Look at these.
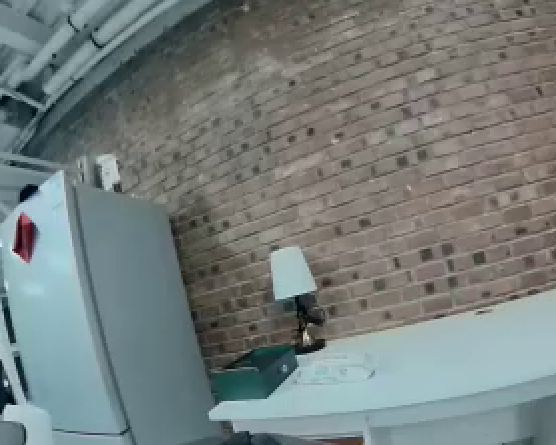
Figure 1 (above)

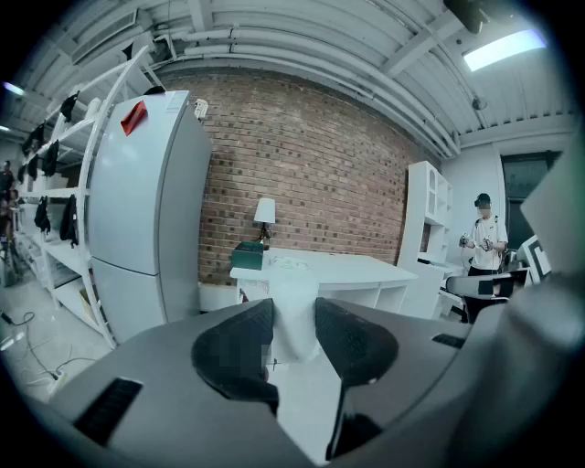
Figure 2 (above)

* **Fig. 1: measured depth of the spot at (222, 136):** 1466 millimetres.
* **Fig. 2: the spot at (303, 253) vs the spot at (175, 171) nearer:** The spot at (175, 171).
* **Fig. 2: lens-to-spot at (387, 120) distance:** 1442 millimetres.
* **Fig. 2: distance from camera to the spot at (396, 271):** 884 millimetres.
